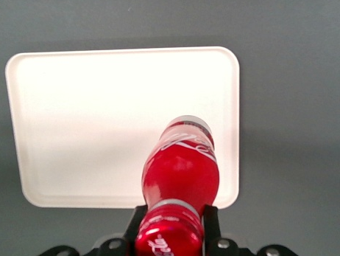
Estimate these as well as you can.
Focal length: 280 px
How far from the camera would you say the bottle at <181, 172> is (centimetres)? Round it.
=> 17 centimetres
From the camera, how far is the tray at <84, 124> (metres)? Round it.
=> 0.49 metres
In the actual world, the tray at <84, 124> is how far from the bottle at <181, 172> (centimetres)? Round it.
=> 35 centimetres
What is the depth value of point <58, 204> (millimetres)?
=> 526 millimetres
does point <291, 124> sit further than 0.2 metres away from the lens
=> Yes
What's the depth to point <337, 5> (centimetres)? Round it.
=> 41 centimetres
